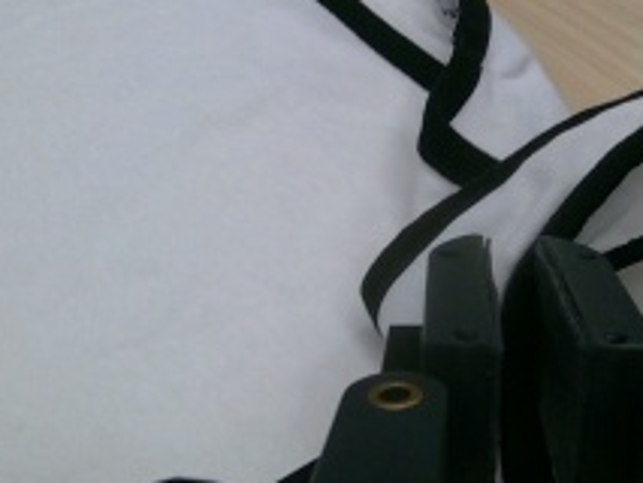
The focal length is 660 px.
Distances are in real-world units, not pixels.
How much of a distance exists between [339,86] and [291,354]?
0.078 m

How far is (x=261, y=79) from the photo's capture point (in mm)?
183

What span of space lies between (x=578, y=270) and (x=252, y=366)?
77 millimetres

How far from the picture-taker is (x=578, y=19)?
0.638 ft

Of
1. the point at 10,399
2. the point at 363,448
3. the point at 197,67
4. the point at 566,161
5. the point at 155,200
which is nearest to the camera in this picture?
the point at 363,448

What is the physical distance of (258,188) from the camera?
0.535ft

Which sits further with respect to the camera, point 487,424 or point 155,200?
point 155,200

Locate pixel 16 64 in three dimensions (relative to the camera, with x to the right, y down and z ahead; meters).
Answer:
(-0.079, -0.047, 0.192)

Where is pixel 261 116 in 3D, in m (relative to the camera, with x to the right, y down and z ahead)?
(-0.015, -0.032, 0.176)

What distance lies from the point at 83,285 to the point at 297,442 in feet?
0.194

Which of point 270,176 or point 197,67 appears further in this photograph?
point 197,67

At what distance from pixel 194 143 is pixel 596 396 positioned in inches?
5.08

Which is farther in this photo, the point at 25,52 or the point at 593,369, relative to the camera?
the point at 25,52

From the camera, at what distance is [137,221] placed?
0.161m

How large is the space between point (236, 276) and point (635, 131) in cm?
9.0

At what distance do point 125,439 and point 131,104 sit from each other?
0.289 feet

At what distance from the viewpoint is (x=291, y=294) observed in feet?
0.481

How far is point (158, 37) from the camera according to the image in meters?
0.194

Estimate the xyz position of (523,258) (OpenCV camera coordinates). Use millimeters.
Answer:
(29, 2, 92)

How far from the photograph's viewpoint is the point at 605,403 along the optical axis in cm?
6.5

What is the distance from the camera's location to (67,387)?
0.140 m

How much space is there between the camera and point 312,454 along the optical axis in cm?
12.7

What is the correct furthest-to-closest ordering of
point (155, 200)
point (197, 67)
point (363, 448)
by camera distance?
point (197, 67)
point (155, 200)
point (363, 448)
